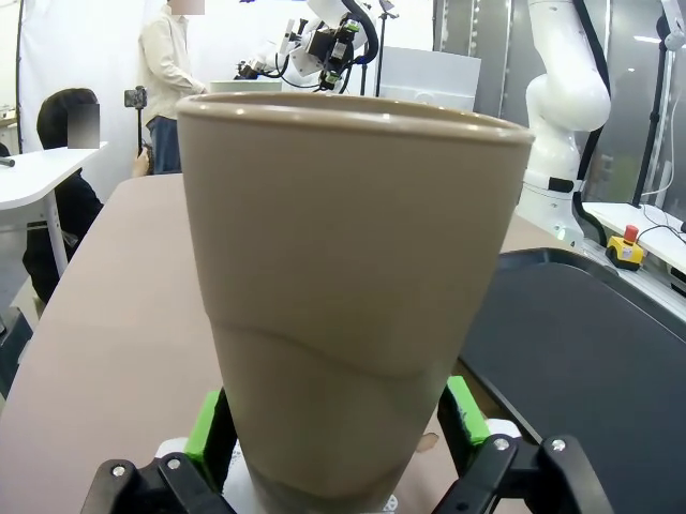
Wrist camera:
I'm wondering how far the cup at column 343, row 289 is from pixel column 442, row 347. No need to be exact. about 28mm
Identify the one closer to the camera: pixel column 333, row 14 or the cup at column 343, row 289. the cup at column 343, row 289
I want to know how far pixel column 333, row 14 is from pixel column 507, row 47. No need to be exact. about 3449mm
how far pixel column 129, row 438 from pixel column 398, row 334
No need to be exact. about 170mm
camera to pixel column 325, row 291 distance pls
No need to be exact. about 62mm
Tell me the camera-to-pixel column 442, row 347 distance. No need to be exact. about 76mm
